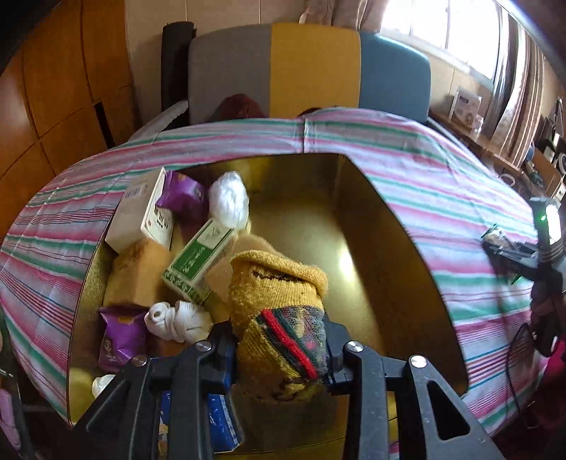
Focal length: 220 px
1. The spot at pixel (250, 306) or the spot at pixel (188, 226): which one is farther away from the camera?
Looks like the spot at pixel (188, 226).
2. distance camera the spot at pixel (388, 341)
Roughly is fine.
15 cm or so.
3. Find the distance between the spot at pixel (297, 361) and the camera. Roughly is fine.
Looks like 7 cm.
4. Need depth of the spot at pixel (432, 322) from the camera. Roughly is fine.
It's roughly 13 cm from the lens.
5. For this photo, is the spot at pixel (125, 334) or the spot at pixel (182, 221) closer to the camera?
Going with the spot at pixel (125, 334).
